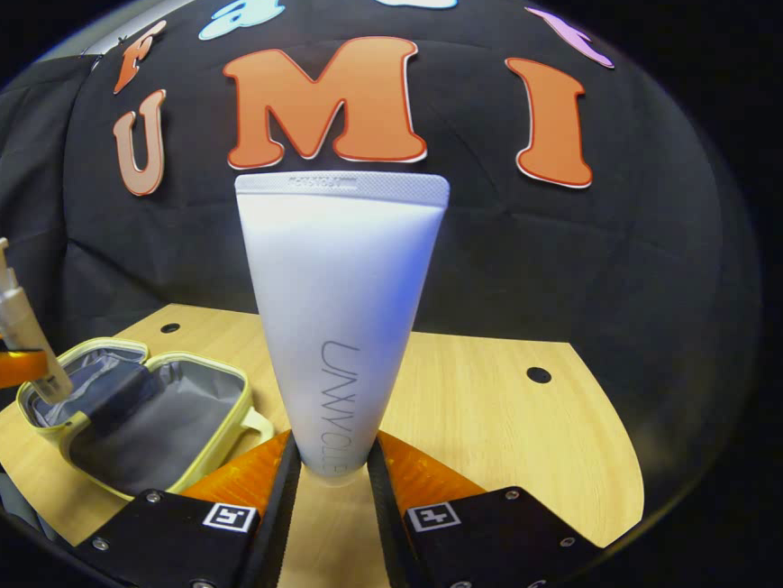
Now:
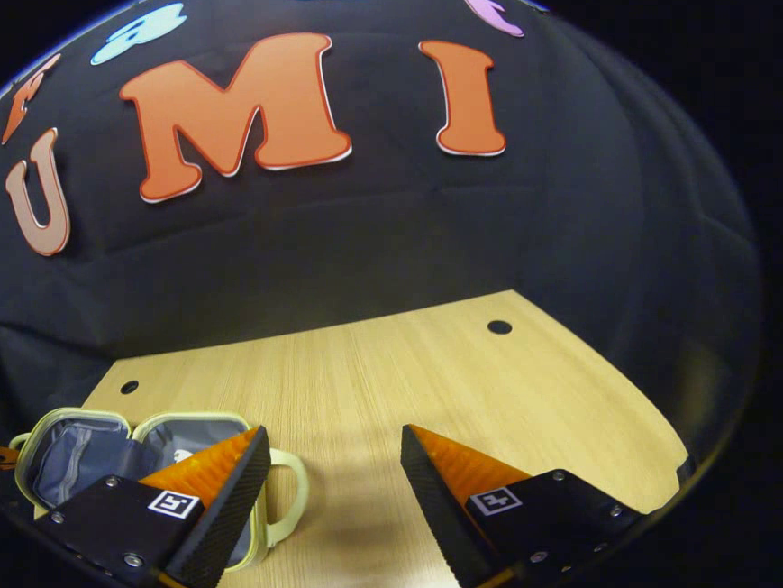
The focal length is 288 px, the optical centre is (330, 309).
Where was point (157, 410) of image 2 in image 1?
[180, 350]
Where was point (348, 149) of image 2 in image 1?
[422, 153]
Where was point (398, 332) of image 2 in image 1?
[435, 349]
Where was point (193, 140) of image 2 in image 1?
[281, 121]
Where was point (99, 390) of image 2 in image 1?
[142, 323]
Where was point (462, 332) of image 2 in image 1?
[499, 369]
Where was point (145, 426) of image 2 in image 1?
[161, 358]
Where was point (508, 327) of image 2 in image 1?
[547, 377]
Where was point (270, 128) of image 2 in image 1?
[351, 122]
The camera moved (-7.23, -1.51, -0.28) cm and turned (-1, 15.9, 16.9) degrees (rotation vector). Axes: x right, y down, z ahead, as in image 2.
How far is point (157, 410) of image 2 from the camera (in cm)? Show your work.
Match in image 1: (180, 350)
Lens distortion: too large to triangulate
Depth by eye ≈ 45.0 cm
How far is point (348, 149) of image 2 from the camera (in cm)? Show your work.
Match in image 1: (422, 153)
Lens distortion: too large to triangulate
Depth by eye ≈ 38.8 cm
